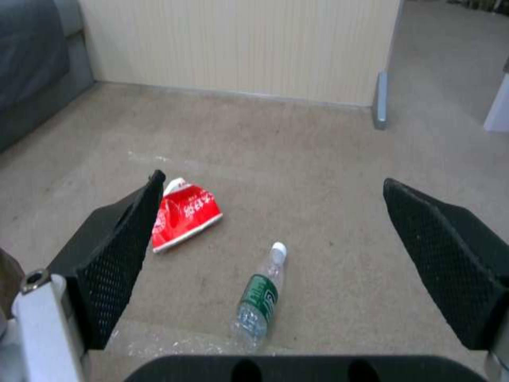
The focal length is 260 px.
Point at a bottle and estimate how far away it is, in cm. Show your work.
Pixel: (257, 305)
Edge pixels: (245, 290), (277, 301)
Apparent size = sqrt((277 - 245)^2 + (301 - 290)^2) = 34 px
Real size ≈ 5.8 cm
Depth = focal length * real size / apparent size = 260 * 5.8 / 34 = 44.4 cm
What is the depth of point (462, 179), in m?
0.740
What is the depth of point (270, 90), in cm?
107.1
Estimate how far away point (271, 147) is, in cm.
84.0
